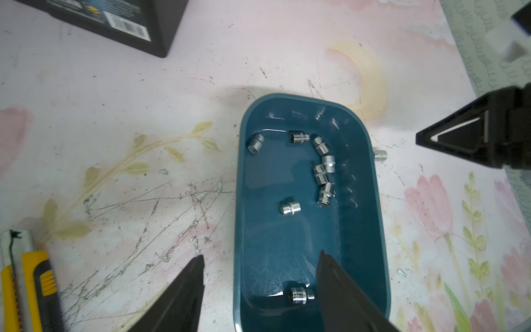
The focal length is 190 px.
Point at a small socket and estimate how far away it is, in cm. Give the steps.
Pixel: (255, 144)
Edge pixels: (251, 152), (261, 135)
Apparent size = √((261 - 251)² + (152 - 135)²) = 20 px
Real size ≈ 2.6 cm
Depth = focal length · real size / apparent size = 190 · 2.6 / 20 = 24.7 cm
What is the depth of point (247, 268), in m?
0.220
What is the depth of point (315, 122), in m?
0.263
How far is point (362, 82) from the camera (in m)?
0.347
